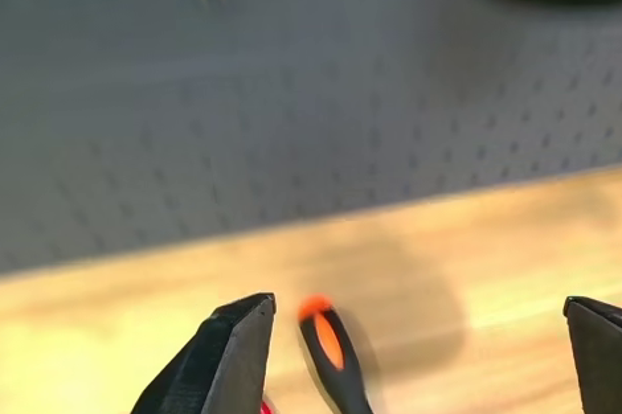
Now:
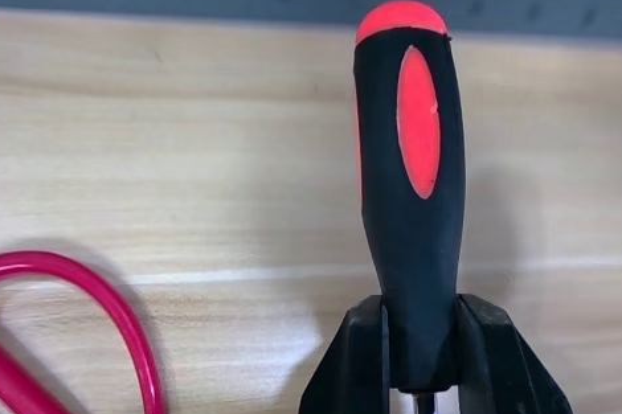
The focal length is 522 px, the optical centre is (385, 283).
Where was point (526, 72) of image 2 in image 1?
[448, 215]
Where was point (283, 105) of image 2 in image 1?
[312, 264]
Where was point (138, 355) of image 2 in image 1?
[260, 412]
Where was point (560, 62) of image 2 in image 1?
[467, 205]
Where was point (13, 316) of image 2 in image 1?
hidden
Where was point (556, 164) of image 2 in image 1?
[477, 262]
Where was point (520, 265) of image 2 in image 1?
[465, 325]
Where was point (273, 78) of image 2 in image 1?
[303, 251]
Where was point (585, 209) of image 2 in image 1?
[501, 284]
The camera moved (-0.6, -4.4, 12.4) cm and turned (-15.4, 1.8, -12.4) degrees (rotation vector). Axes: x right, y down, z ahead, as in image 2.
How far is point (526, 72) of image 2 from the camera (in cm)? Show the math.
In image 1: (448, 215)
Lens distortion: small
Without the rotation = (448, 215) rotated by (15.4, -1.8, 12.4) degrees = (465, 80)
Disparity in x = 465 - 526 = -61 px
Pixels from centre = 465 - 385 = 80 px
Depth = (focal length × move right - pixels from centre × move ahead) / disparity = (522 × (-0.6) - 80 × 12.4) / (-61) = (-313.2 - 992) / (-61) = -1305.2 / (-61) = 21.4 cm
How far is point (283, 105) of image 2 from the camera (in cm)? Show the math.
In image 1: (312, 264)
Lens distortion: small
Without the rotation = (312, 264) rotated by (15.4, -1.8, 12.4) degrees = (313, 101)
Disparity in x = 313 - 283 = 30 px
Pixels from centre = 313 - 385 = -72 px
Depth = (focal length × move right - pixels from centre × move ahead) / disparity = (522 × (-0.6) - (-72) × 12.4) / 30 = (-313.2 - (-892.8)) / 30 = 579.6 / 30 = 19.3 cm
